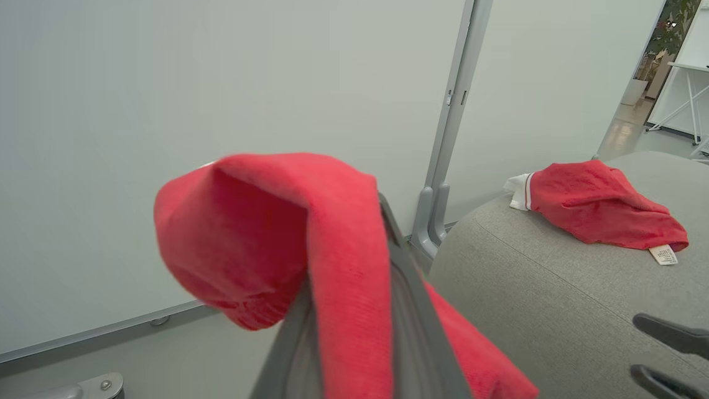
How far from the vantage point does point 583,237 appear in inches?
18.01

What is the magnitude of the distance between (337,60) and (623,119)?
15.388 feet

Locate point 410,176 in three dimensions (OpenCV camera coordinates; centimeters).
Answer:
(14.6, -6.1, 78.8)

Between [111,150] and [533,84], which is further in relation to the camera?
[533,84]

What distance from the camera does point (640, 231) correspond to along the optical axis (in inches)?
17.26

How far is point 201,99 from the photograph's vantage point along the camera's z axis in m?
0.456

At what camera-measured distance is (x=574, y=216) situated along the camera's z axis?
45.3 centimetres

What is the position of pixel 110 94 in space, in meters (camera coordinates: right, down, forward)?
(-0.333, -0.142, 0.395)

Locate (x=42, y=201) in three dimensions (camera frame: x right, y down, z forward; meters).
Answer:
(-0.448, 0.004, 0.413)

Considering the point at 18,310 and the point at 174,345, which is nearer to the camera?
the point at 18,310

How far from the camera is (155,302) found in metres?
0.588

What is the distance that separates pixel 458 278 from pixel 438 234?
0.381 meters

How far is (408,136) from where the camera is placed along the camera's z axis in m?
0.719

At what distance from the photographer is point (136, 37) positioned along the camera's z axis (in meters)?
0.376

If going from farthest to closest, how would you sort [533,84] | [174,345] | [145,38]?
[533,84]
[174,345]
[145,38]

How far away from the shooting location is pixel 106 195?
1.488 ft

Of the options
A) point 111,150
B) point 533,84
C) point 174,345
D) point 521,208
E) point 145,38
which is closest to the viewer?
point 145,38

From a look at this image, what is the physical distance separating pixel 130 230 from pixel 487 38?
83.1 centimetres

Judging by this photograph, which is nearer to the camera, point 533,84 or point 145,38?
point 145,38

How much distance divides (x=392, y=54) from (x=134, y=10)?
1.389 ft

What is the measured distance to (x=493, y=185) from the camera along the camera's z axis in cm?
101.6

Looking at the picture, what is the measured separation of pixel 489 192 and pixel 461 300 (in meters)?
0.581

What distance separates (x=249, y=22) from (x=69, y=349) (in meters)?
0.703
